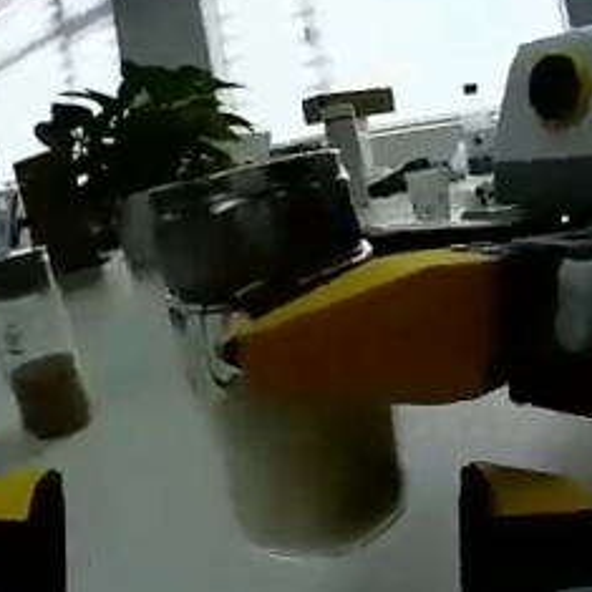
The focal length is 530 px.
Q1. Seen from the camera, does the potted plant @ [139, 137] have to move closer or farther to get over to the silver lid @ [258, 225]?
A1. closer

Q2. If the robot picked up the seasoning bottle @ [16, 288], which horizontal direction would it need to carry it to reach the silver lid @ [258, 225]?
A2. right

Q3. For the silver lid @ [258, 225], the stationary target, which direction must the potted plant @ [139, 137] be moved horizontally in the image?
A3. right

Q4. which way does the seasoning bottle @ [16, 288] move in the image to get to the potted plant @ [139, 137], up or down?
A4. up

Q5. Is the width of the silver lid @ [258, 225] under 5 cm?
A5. yep

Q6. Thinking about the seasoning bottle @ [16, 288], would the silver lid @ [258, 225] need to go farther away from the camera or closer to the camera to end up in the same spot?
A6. farther

